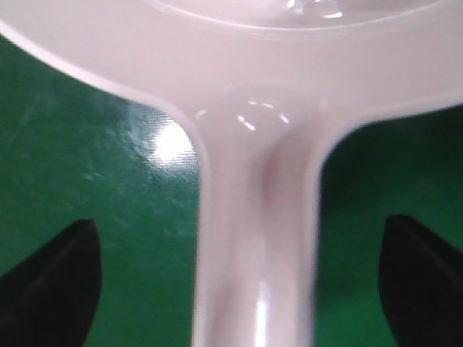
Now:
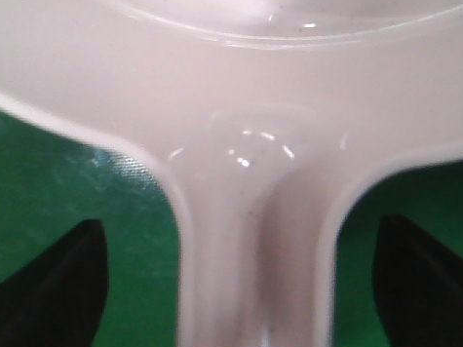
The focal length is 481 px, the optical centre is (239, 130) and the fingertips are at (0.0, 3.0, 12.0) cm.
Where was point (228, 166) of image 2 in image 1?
[238, 127]
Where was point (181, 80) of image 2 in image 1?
[205, 61]
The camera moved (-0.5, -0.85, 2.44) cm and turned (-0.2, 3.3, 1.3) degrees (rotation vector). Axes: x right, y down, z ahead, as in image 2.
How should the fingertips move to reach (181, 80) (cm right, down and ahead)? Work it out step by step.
In image 1: (205, 61)
Lens distortion: small
With the camera's turn undone = (205, 61) rotated by (0.2, -3.3, -1.3) degrees = (175, 60)
Shift in y = 60 - 80 = -20 px
Pixels from centre = 60 - 130 = -70 px
Depth = (focal length * move down - pixels from centre * move ahead) / shift = (481 * (-0.85) - (-70) * 2.44) / (-20) = (-408.85 - (-170.8)) / (-20) = -238.05 / (-20) = 11.9 cm
Right of the camera = (x - centre x) * depth / focal length = (181 - 239) * 11.9 / 481 = -1.4 cm
Down from the camera = (y - centre y) * depth / focal length = (80 - 130) * 11.9 / 481 = -1.2 cm
Offset = (right, down, depth) - fingertips = (-1.4, -1.2, 11.9) - (0.0, 3.0, 12.0) = (-1.4, -4.2, -0.1) cm
Would the fingertips close on that exact spot? no
